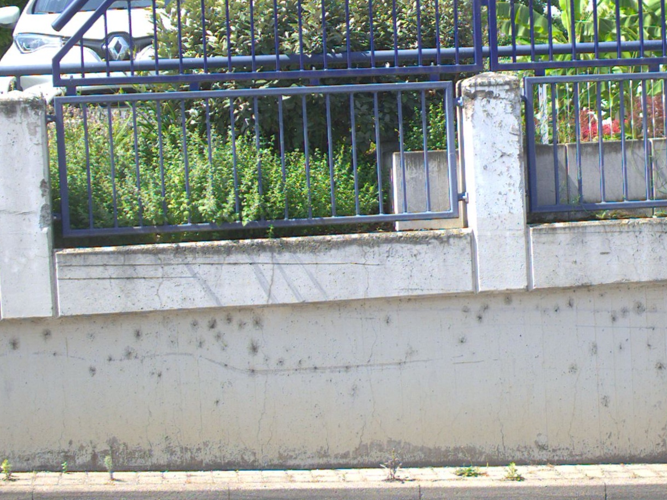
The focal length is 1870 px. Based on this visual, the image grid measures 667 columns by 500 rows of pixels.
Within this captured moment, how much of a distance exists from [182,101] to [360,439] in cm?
207

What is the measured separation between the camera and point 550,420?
10.3 m

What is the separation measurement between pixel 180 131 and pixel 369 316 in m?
1.89

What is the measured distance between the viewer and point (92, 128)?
38.9 feet

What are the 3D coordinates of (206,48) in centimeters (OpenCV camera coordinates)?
(-74, -117, 1100)

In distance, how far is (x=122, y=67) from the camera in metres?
12.1

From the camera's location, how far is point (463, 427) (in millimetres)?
10317

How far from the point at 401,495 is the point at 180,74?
2.61m

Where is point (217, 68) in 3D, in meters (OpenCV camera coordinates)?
(-0.64, -0.99, 10.35)

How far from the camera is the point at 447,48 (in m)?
10.9

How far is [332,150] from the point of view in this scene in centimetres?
1117

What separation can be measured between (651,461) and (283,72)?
118 inches

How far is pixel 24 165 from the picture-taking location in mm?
9917

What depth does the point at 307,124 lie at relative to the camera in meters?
10.9

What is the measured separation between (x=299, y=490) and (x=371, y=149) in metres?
2.10

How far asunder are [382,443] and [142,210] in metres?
1.81

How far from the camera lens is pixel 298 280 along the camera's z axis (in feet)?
33.1

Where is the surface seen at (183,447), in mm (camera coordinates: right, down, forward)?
(-811, 1062, 10152)
